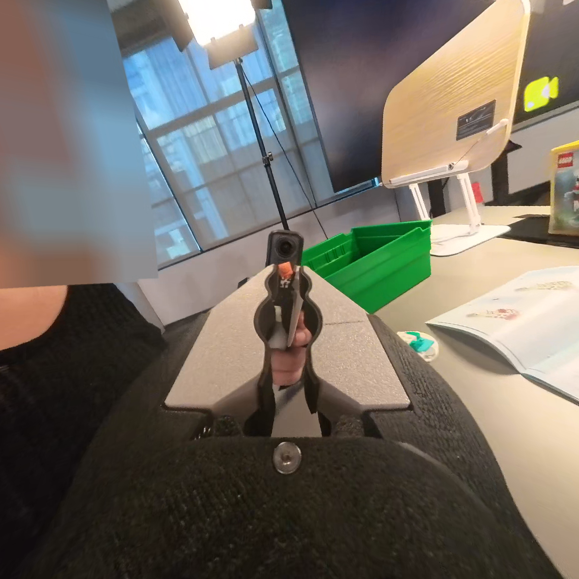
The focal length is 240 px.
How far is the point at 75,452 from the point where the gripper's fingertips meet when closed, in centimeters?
21.1

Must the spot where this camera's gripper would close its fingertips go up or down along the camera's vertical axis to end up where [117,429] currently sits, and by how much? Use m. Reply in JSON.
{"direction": "down", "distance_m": 0.048}

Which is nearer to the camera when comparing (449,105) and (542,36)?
(449,105)

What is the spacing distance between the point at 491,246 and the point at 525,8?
0.344m

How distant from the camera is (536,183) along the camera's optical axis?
9.215ft

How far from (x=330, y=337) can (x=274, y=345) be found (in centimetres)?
17.5

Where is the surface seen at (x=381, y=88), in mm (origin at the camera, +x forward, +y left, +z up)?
(1322, -501, 1092)

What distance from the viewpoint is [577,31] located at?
4.098 ft

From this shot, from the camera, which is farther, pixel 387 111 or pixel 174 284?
pixel 174 284

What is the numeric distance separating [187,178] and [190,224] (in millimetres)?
506

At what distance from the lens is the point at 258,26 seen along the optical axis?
2.321 meters

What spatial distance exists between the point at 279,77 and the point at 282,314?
10.242 ft

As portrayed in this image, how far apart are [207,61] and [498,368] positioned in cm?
338.3

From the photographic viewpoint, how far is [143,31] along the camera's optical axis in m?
2.247

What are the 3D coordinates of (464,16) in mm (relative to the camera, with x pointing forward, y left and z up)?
(1210, -874, 1362)

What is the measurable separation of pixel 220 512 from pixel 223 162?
123.12 inches

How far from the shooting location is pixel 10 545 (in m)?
0.141

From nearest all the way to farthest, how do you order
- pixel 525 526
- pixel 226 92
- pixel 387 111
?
pixel 525 526
pixel 387 111
pixel 226 92

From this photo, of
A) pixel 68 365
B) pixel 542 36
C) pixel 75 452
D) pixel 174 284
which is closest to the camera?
pixel 75 452

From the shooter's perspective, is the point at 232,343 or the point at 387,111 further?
the point at 387,111

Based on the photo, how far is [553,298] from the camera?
0.853 feet

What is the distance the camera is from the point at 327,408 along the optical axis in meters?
0.072

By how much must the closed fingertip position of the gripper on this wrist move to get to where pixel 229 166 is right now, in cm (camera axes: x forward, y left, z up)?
(257.5, 67.2, 136.3)

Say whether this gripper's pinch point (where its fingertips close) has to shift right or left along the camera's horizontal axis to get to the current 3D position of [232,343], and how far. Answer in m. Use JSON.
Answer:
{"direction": "left", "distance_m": 0.019}

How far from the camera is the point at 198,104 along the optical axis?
8.333ft

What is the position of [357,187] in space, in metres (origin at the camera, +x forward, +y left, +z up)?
(2.871, -0.807, 1.203)

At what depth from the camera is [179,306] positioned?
3.118 meters
